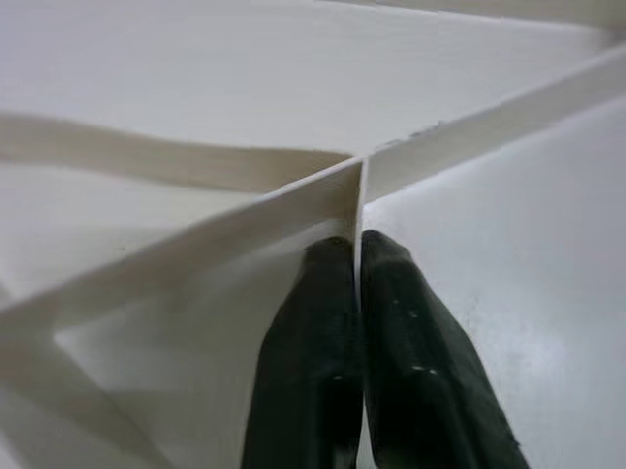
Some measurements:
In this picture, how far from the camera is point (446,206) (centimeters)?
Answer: That's 11.5 centimeters.
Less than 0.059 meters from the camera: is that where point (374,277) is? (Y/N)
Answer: N.
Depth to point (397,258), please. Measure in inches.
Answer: Roughly 3.1 inches from the viewpoint.
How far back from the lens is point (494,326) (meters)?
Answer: 0.103 meters from the camera.
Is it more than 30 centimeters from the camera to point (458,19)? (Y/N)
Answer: N.
